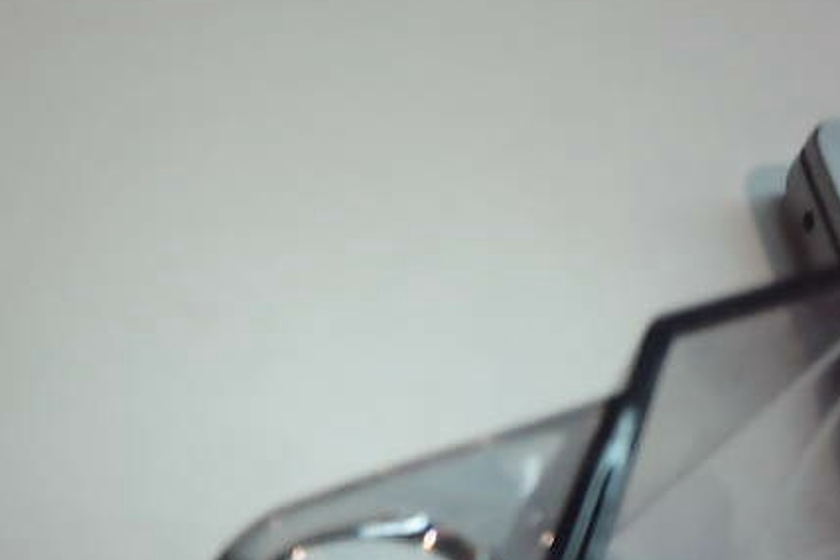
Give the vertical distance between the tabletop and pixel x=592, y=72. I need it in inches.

0.0 inches.

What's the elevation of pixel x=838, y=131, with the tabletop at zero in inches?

0.8 inches.

